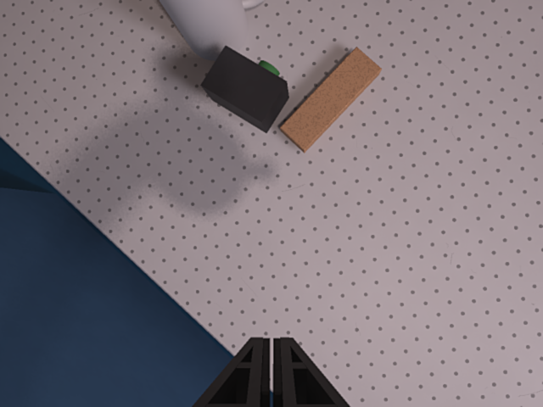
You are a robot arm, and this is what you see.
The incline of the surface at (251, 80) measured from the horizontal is 0°.
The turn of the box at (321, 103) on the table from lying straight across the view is 46°.
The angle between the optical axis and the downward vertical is 6°.
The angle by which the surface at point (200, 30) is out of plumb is 0°.
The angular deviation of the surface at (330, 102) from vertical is 90°.
